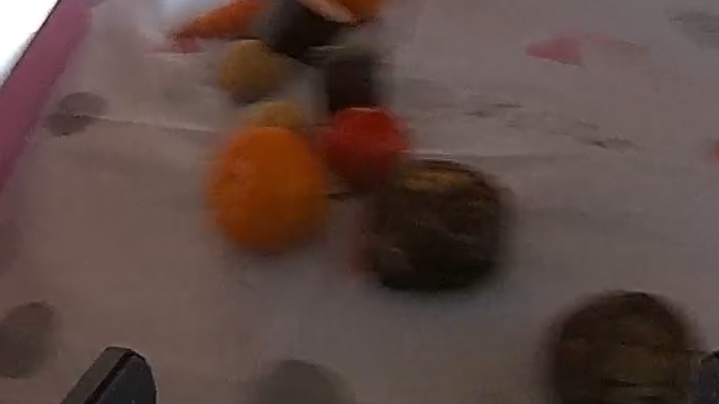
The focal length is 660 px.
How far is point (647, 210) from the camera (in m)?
0.216
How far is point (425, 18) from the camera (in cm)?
31.1
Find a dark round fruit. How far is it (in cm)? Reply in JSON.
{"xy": [624, 354], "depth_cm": 15.8}
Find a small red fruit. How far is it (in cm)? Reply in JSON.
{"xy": [361, 140], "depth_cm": 22.7}
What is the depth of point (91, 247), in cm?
22.1
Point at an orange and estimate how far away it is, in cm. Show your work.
Location: (265, 174)
Edge pixels: (267, 127), (267, 253)
Apparent span = 253 - 127 = 126 px
True span ≈ 4.0 cm
Depth = focal length * true span / apparent span = 660 * 4.0 / 126 = 21.0 cm
